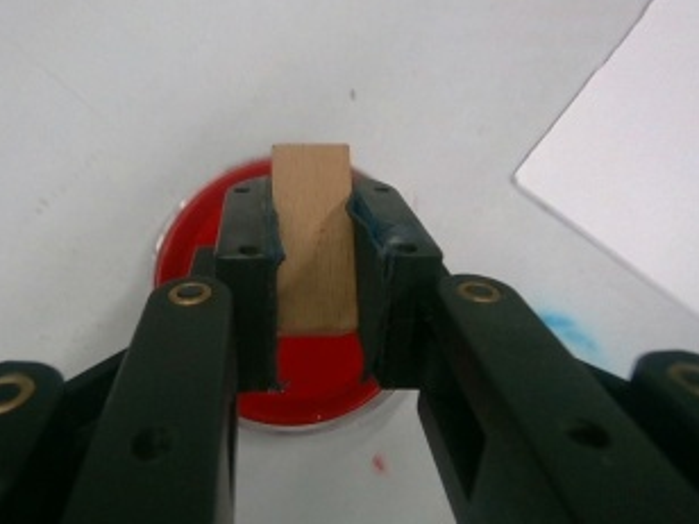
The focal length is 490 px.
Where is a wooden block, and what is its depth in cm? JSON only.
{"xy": [314, 234], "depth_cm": 10.2}
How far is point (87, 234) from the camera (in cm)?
15.8
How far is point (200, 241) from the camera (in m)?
0.144
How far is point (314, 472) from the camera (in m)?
0.138
